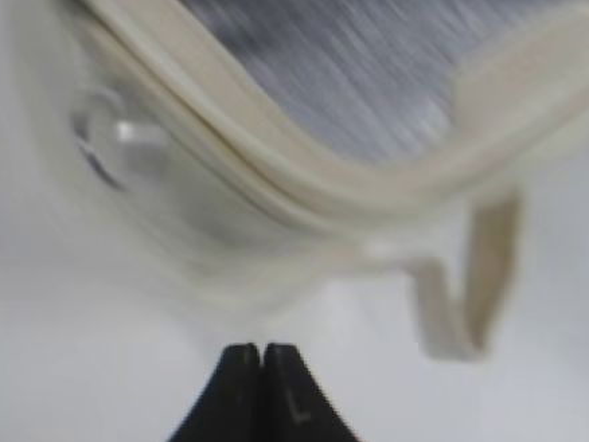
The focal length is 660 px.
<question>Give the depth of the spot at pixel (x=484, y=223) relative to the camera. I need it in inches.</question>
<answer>About 12.7 in.</answer>
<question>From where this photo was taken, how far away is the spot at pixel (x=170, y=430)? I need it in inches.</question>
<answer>Roughly 9.9 in from the viewpoint.</answer>
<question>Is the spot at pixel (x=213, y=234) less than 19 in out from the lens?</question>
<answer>yes</answer>
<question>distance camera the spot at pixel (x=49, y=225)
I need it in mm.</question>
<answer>I'd say 265 mm.</answer>
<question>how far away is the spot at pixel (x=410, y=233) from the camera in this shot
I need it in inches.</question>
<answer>It's about 12.2 in away.</answer>
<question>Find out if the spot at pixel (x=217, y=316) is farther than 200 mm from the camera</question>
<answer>yes</answer>
